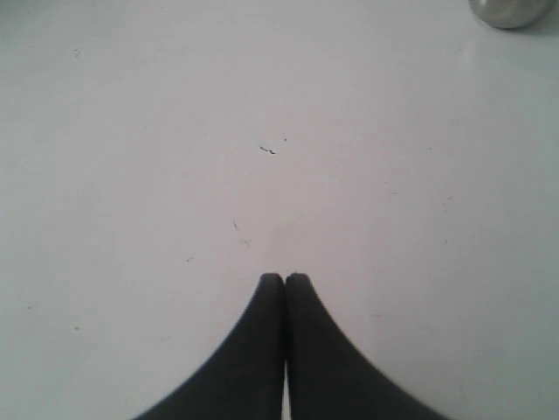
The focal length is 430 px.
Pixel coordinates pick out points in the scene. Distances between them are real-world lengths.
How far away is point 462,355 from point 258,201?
145 mm

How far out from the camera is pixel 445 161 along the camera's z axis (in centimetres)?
28.9

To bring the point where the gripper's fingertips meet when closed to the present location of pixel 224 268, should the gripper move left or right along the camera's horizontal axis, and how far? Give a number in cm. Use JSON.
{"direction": "left", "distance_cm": 3.3}

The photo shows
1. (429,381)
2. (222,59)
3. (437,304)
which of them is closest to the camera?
(429,381)

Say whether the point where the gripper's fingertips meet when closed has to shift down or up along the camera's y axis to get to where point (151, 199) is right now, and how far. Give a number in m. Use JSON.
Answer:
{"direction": "up", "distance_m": 0.025}

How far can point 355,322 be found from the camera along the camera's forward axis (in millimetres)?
223

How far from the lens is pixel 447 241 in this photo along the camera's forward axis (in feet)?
0.815

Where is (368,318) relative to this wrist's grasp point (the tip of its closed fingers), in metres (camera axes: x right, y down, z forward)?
(0.045, 0.034, 0.104)

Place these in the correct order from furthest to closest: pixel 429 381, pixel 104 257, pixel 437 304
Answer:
pixel 104 257, pixel 437 304, pixel 429 381

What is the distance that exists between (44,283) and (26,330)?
0.029 m

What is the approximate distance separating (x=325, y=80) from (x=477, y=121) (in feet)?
0.404

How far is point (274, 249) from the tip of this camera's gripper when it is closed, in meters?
0.139

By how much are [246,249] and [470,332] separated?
0.128 meters

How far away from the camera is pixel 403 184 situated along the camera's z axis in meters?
0.280

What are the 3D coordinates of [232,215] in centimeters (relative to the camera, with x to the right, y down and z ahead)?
(-2.9, 1.6, 27.9)

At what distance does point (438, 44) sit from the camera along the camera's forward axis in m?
0.378

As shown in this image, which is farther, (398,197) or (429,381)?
(398,197)

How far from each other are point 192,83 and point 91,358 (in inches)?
9.45

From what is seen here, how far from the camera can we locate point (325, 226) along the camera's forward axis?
0.870ft

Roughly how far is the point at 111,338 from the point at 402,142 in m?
0.223

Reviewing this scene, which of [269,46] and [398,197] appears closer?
[398,197]

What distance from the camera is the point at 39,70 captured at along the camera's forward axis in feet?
1.401

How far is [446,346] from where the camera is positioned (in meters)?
0.210

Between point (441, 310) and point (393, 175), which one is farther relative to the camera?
point (393, 175)

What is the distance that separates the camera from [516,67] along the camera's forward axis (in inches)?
13.59

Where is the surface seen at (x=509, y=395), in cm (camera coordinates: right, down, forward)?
(10.3, 9.2, 19.4)

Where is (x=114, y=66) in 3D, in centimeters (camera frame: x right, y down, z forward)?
(-15.6, -11.8, 41.6)
